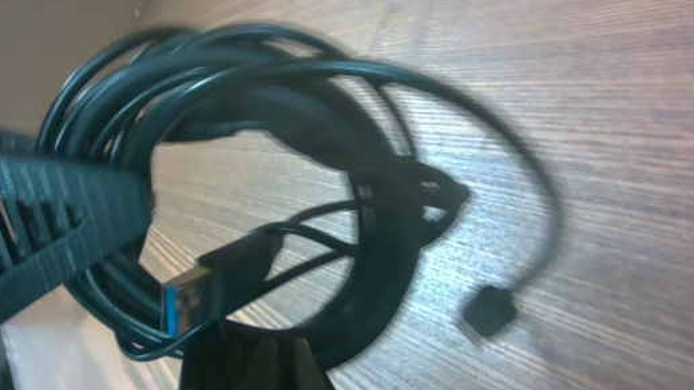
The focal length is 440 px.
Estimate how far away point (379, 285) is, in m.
0.118
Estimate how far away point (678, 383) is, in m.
0.137
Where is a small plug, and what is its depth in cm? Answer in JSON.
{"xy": [491, 313], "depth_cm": 18.4}
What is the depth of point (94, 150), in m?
0.103
